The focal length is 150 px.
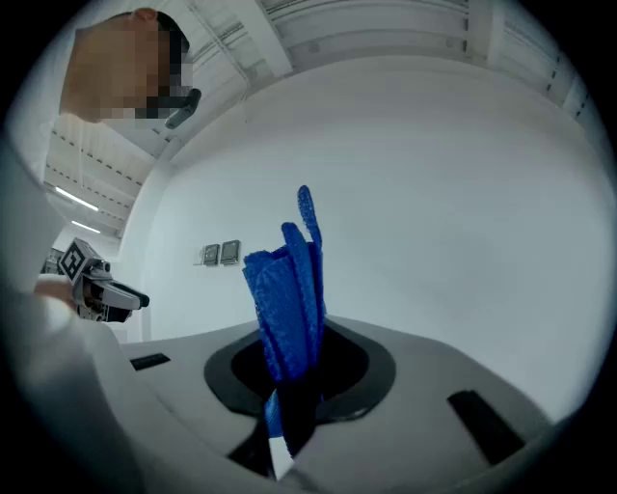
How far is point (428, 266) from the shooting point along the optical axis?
0.24m

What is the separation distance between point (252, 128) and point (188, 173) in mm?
1075

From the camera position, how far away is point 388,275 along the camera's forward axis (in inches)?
10.86

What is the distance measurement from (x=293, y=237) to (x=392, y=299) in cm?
27.1

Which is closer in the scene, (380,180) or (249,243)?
(380,180)

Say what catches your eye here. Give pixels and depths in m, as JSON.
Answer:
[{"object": "bunched blue microfibre cloth", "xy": [289, 289], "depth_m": 0.076}]

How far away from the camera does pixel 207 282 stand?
0.54 metres

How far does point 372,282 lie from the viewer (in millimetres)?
286

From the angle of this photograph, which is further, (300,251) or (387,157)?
(387,157)

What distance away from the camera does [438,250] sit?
9.46 inches

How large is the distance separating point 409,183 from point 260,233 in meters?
0.46

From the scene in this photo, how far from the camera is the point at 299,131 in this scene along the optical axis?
0.56 metres

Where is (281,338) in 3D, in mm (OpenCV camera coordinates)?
(-13, 44, 61)

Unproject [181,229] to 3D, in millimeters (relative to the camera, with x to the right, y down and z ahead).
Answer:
(-911, -110, 851)

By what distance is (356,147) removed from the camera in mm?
405

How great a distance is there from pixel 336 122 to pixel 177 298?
120.7 centimetres

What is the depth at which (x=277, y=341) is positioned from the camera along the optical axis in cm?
6.0

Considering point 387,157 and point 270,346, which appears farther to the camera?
point 387,157
